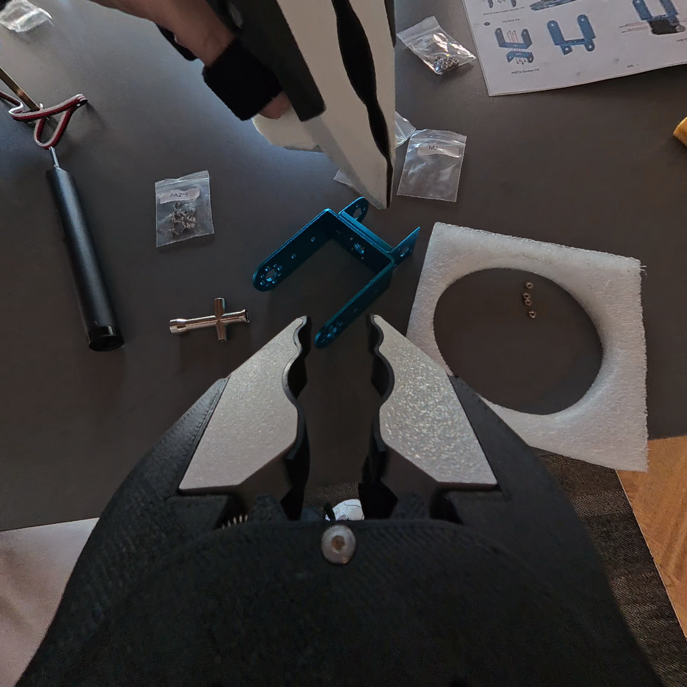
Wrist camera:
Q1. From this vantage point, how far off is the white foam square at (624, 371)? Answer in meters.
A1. ~0.146 m

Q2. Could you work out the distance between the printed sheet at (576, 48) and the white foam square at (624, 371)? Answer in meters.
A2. ~0.280 m

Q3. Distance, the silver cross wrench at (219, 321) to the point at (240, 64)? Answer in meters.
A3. ~0.119 m

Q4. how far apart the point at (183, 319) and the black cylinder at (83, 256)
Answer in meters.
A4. ~0.084 m

